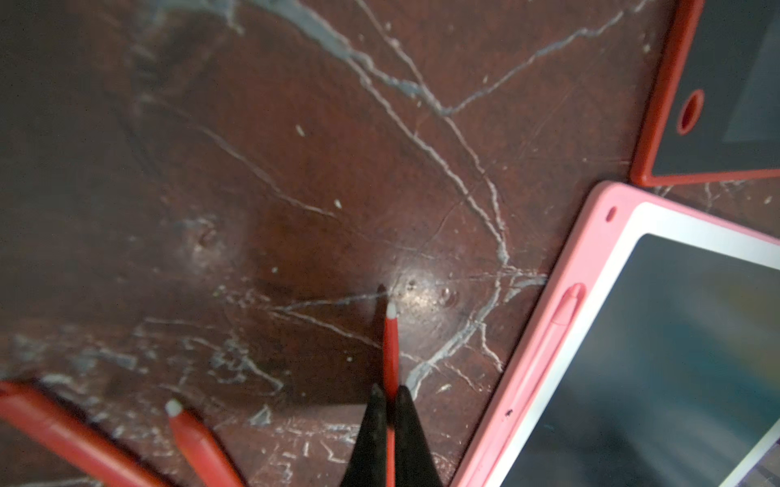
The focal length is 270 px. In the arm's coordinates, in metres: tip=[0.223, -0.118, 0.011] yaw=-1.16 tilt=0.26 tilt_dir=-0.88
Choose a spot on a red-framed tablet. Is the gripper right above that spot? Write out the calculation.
Red-framed tablet: pixel (711, 127)
Spot straight below the gripper: (387, 390)
Error right in the image ≈ 0.103 m
Error up in the image ≈ 0.082 m
Image right, in the arm's axes = (cos(yaw), sin(yaw)) = (cos(-1.16), sin(-1.16)) = (0.399, -0.917)
Image up, in the arm's axes = (-sin(yaw), cos(yaw)) = (0.917, 0.399)
Move = error right × image right + error up × image up = 0.103 × (0.399, -0.917) + 0.082 × (0.917, 0.399) = (0.116, -0.062) m
Goal = tip + move = (0.223, -0.118) + (0.116, -0.062) = (0.339, -0.180) m
Length of the move = √(0.116² + (-0.062)²) = 0.132 m
Lined up (within 0.02 m)? 0.132 ≥ 0.02, so no
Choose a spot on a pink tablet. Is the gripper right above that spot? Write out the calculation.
Pink tablet: pixel (638, 394)
Spot straight below the gripper: (387, 390)
Error right in the image ≈ 0.125 m
Error up in the image ≈ -0.034 m
Image right, in the arm's axes = (cos(yaw), sin(yaw)) = (cos(-1.16), sin(-1.16)) = (0.399, -0.917)
Image up, in the arm's axes = (-sin(yaw), cos(yaw)) = (0.917, 0.399)
Move = error right × image right + error up × image up = 0.125 × (0.399, -0.917) + (-0.034) × (0.917, 0.399) = (0.019, -0.128) m
Goal = tip + move = (0.223, -0.118) + (0.019, -0.128) = (0.242, -0.246) m
Length of the move = √(0.019² + (-0.128)²) = 0.129 m
Lined up (within 0.02 m)? 0.129 ≥ 0.02, so no
